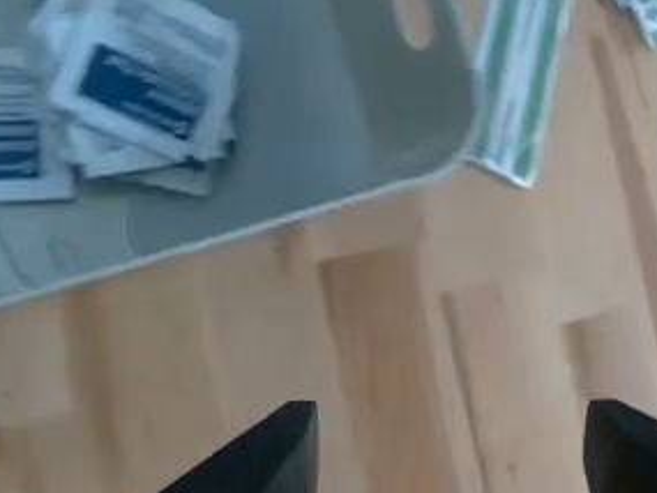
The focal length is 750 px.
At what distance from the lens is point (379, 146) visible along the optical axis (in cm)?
27.8

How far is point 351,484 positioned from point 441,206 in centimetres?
10.9

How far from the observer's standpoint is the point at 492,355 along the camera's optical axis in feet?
0.93

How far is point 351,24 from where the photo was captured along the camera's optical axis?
0.27m

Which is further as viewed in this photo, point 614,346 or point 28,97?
point 614,346

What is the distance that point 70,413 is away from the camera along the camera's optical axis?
0.25 metres

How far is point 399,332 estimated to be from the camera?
0.902 ft

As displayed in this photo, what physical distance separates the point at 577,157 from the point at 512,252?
1.96 inches

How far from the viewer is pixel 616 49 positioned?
312 mm

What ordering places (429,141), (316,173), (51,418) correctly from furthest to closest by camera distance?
(316,173), (51,418), (429,141)

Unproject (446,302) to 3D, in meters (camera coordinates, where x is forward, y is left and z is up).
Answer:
(0.281, -0.045, -0.022)

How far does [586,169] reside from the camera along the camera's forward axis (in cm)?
30.1

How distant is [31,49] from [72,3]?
2.0cm

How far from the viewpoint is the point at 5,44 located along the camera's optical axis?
250 millimetres

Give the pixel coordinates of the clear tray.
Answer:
(402,93)

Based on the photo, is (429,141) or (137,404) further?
(137,404)

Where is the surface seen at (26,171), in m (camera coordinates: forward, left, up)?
(0.246, 0.094, 0.023)

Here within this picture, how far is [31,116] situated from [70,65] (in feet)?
0.07
